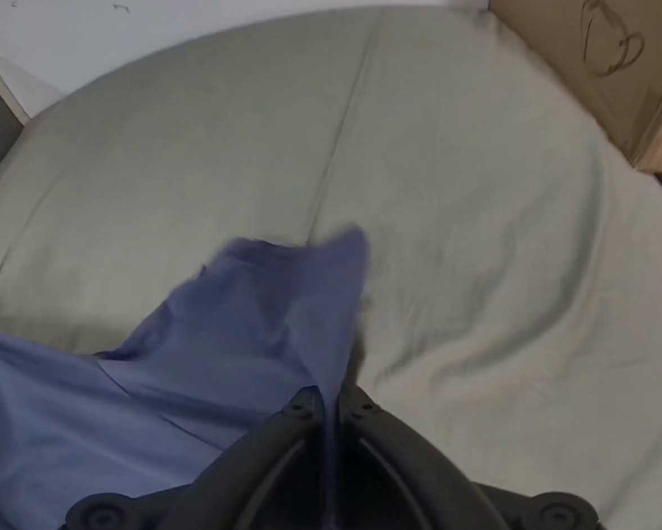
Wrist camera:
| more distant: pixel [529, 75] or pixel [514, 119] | Pixel [529, 75]. |
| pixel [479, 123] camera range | 32 centimetres. |
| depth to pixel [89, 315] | 26 centimetres. |
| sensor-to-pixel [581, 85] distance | 34 centimetres. |
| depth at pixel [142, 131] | 42 centimetres. |
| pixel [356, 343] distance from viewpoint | 22 centimetres. |
